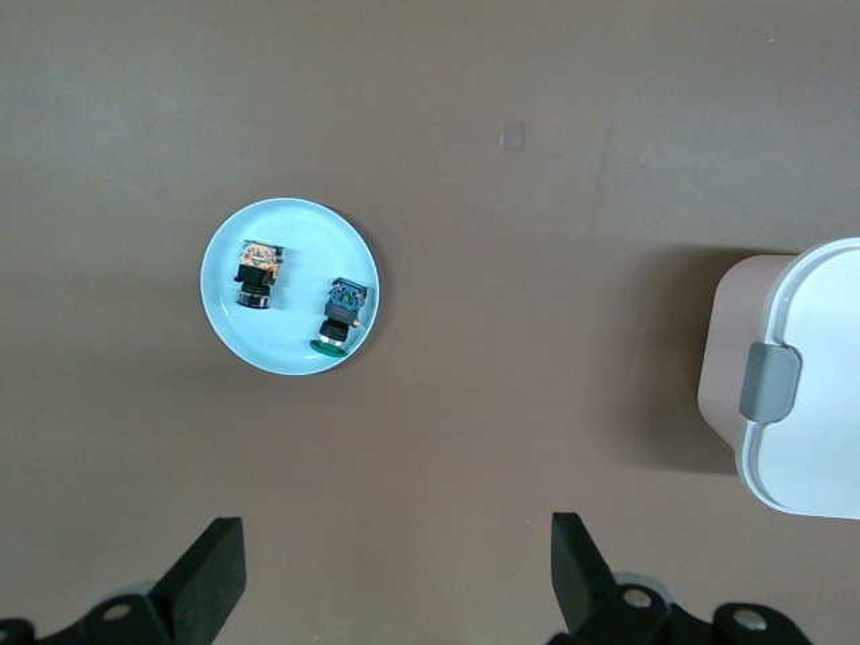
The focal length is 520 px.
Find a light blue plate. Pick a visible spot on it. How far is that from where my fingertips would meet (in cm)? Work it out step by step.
Where the fingertips would meet: pixel (401, 525), depth ≈ 16.4 cm
Light blue plate: pixel (324, 249), depth ≈ 54.2 cm
Ahead = object depth − fingertip depth = 54.2 − 16.4 = 37.8 cm
Right of the fingertips ≈ -10.4 cm
Down from the fingertips ≈ -14.4 cm
Total distance = √(ahead² + right² + down²) = √(37.8² + (-10.4)² + (-14.4)²) = 41.8 cm
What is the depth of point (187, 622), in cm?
11.5
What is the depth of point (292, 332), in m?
0.56
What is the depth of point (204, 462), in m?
0.60
